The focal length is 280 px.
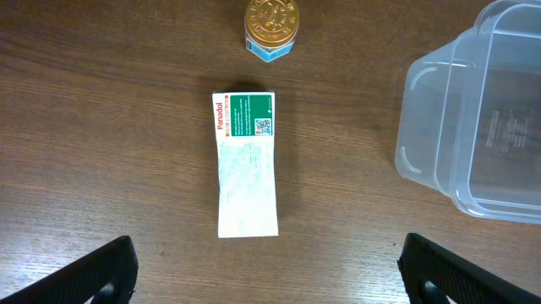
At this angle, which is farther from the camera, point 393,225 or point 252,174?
point 393,225

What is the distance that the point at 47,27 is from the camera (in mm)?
237

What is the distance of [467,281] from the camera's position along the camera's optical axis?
2.56 inches

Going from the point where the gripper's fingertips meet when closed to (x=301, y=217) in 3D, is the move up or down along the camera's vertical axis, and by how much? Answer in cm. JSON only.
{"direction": "down", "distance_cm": 2.8}

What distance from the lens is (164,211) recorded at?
0.254m

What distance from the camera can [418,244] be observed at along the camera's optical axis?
8.6cm

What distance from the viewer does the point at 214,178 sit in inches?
10.02

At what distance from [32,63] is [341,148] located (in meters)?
0.287

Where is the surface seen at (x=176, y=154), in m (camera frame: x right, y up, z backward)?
(-0.087, -0.002, -0.251)

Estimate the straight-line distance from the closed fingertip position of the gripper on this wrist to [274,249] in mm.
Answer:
177

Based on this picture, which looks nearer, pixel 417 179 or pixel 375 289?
pixel 417 179

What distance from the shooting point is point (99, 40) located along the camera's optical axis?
0.240 meters

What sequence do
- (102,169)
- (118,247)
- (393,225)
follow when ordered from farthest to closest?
1. (393,225)
2. (102,169)
3. (118,247)

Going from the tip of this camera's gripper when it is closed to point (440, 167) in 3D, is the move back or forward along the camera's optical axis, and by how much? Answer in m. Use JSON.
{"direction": "forward", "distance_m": 0.089}

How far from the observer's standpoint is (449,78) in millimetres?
186

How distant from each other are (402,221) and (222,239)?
176 millimetres

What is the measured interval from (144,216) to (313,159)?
166mm

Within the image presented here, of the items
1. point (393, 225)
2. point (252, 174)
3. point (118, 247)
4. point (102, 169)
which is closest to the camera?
point (118, 247)

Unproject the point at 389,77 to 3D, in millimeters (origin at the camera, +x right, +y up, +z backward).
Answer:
(111, 71, -258)

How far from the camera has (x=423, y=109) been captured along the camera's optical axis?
0.763ft

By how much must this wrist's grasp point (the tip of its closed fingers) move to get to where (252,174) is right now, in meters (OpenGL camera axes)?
(-0.015, 0.016, -0.129)

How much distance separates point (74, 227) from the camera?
0.819 feet

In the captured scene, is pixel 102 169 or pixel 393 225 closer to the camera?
pixel 102 169

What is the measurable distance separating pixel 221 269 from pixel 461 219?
0.792 ft

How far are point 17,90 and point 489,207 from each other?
1.259 ft

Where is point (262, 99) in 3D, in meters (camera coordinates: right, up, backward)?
(-0.007, 0.044, -0.225)

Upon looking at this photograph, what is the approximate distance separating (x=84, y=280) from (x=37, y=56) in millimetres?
259
